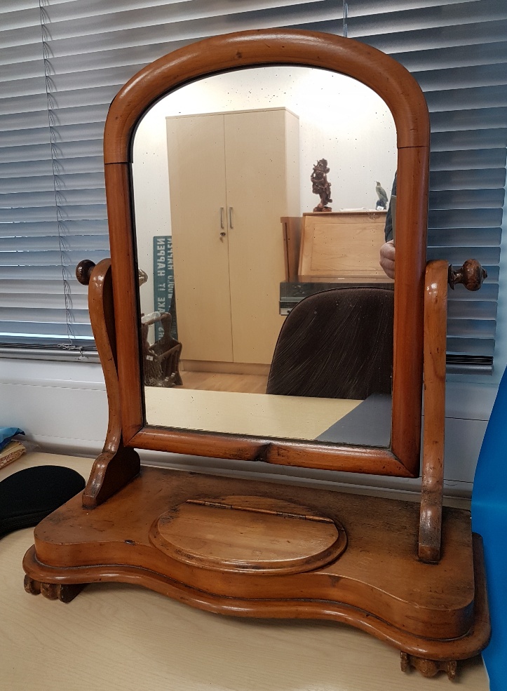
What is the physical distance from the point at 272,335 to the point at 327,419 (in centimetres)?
13

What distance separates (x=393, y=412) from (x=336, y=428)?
79mm

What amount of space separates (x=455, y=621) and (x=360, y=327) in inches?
12.9

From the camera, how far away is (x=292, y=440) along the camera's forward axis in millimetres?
727

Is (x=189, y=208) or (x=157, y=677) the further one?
(x=189, y=208)

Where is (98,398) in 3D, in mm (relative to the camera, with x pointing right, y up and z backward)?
(-286, -98, -1071)

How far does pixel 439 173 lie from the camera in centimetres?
80

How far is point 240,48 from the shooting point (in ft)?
2.16

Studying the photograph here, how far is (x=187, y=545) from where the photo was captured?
0.66 m

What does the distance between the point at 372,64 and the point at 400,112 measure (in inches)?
2.4

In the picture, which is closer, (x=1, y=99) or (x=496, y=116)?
(x=496, y=116)

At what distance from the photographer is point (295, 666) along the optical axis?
0.60 metres

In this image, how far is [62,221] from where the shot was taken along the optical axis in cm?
105

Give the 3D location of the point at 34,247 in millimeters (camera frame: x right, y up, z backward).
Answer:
(-412, 184, -1089)

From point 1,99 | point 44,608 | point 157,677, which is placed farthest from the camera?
point 1,99

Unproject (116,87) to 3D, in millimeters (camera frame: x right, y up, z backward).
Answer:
(-224, 421, -946)

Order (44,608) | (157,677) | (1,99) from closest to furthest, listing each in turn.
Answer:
(157,677)
(44,608)
(1,99)

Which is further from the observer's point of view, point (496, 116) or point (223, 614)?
point (496, 116)

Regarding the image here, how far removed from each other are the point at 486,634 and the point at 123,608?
0.41 metres

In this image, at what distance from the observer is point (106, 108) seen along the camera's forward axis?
964 mm

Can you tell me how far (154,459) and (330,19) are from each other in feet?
2.44

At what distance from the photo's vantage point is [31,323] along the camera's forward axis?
1.12 metres

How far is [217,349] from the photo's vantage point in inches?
29.7
